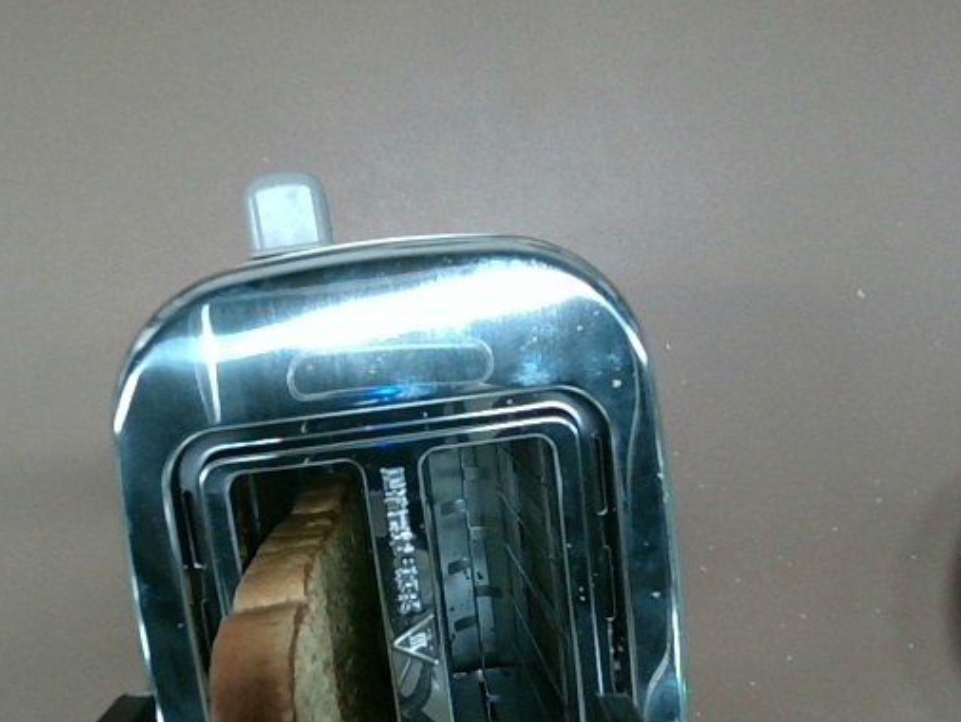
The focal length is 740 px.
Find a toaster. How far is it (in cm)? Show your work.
Pixel: (466, 375)
Opposite edges: (130, 553), (669, 502)
Size in pixels = sqrt((669 - 130)**2 + (553 - 502)**2) = 541 px
Physical size ~ 14.8 cm
Distance = focal length * physical size / size in pixels = 740 * 14.8 / 541 = 20.2 cm
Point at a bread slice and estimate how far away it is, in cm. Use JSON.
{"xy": [301, 703], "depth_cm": 17.0}
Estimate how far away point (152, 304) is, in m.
0.369
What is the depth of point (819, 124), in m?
0.370
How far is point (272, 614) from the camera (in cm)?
17.8
